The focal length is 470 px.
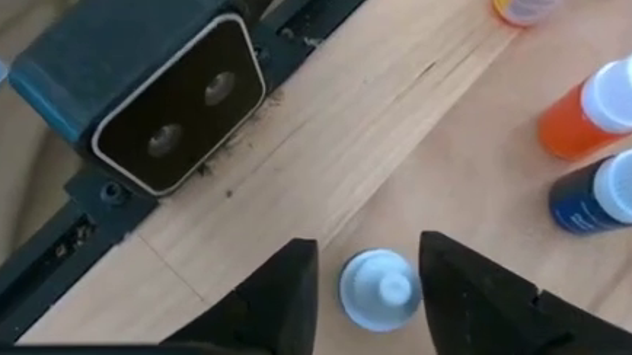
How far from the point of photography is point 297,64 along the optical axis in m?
0.15

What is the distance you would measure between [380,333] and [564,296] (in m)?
0.05

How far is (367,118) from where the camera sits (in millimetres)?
146

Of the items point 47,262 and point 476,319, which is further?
point 47,262

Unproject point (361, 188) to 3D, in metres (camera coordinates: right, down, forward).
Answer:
(0.014, 0.003, 0.141)

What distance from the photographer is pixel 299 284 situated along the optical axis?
0.08m

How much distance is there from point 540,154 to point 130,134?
11.7 centimetres

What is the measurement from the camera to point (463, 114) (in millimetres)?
146

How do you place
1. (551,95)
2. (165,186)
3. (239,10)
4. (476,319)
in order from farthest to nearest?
(551,95), (165,186), (239,10), (476,319)

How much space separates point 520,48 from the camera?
0.15 metres

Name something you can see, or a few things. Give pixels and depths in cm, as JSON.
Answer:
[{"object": "white cap", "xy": [376, 293], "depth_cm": 9.8}]

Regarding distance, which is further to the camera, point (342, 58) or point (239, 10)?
point (342, 58)

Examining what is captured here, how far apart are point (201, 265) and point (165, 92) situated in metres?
0.06

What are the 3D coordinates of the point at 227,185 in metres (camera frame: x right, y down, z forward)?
(-0.026, 0.002, 0.141)

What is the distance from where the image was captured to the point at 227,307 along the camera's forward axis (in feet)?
0.23

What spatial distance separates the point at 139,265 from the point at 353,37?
0.10 meters

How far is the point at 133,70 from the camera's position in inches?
3.62

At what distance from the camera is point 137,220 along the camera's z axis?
5.42 inches
